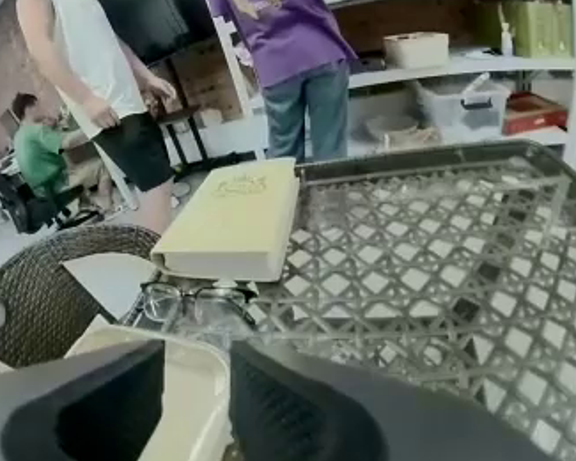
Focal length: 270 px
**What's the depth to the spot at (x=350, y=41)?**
157.5cm

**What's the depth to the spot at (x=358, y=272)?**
29.6cm

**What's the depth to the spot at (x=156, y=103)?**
161.1cm

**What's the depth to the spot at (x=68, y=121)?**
171.9cm

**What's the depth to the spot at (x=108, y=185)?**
175.3cm

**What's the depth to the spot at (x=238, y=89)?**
129.7cm

